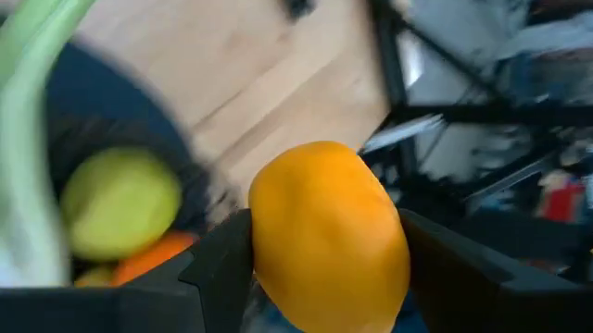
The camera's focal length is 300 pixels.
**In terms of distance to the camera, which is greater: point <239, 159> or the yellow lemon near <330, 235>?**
Point <239, 159> is the more distant one.

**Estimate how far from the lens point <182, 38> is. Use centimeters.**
Point <182, 38> sits about 30.5 cm away.

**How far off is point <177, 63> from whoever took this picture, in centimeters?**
About 30.6 cm.

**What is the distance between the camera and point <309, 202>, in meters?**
Approximately 0.090 m.

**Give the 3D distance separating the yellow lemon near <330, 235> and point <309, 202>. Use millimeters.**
12 mm or so.

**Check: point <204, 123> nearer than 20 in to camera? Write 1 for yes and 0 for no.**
1

